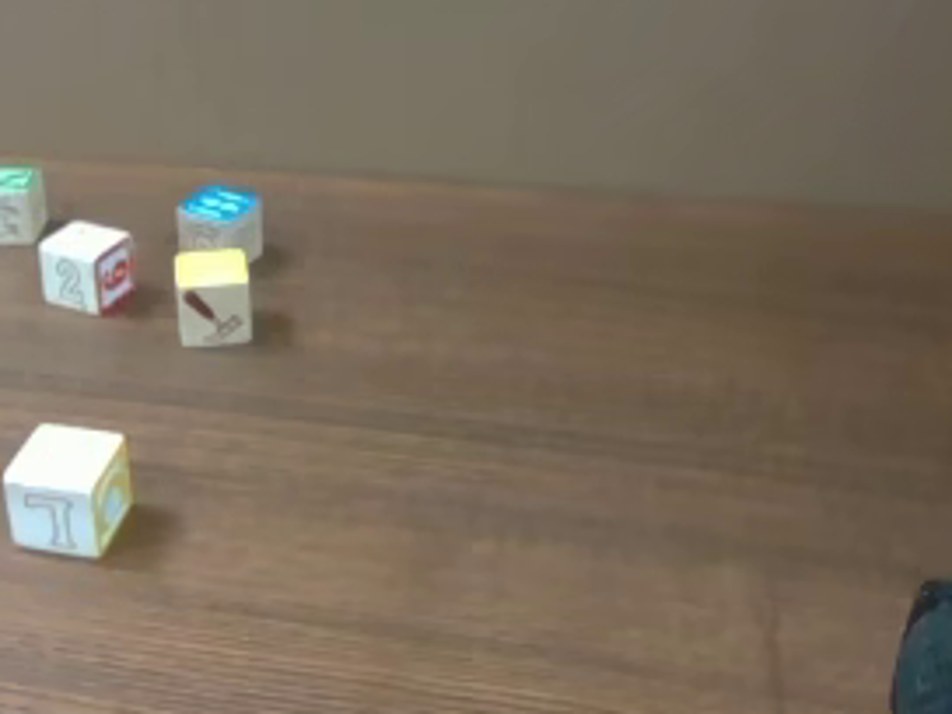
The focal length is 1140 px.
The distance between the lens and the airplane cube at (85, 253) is twenty inches.
